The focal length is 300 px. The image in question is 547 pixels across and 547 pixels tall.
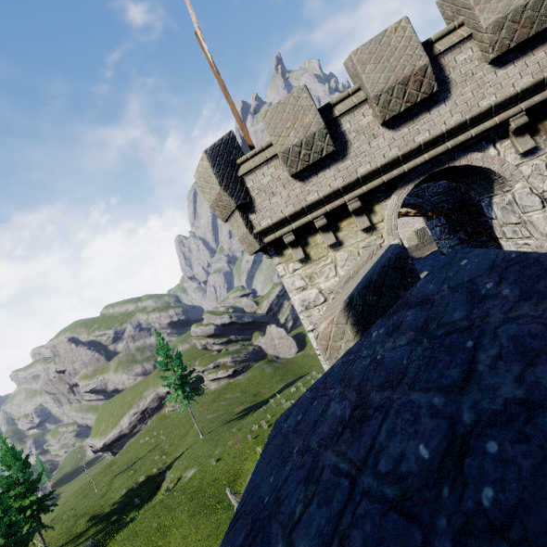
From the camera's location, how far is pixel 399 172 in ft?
25.1

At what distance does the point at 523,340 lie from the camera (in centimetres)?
55

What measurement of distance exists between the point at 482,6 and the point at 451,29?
0.68 m

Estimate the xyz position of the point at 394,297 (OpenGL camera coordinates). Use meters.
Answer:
(1.21, -0.23, -3.01)

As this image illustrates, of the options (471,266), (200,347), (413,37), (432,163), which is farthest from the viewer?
(200,347)

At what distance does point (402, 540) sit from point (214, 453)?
3642cm

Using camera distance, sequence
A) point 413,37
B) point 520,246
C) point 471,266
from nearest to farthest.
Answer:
point 471,266 → point 413,37 → point 520,246

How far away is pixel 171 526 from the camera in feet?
72.6

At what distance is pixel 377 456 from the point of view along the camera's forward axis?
0.64m

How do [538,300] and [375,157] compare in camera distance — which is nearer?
[538,300]

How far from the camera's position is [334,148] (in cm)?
765

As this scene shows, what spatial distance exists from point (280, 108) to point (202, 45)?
4419 mm

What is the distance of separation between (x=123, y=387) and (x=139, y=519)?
60677 mm

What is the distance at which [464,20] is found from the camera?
691 cm

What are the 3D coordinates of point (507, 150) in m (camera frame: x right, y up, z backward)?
(5.68, 3.00, -7.35)

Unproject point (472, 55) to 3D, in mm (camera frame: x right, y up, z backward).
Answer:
(4576, 5046, -6929)

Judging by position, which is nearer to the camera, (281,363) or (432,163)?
(432,163)

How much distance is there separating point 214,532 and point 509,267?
2542 cm

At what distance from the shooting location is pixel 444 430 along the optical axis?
1.76 ft

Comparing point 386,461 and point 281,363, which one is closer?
point 386,461

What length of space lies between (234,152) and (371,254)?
17.3 feet

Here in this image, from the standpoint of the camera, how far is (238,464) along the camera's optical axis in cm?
2685

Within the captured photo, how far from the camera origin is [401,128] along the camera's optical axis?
24.5 feet
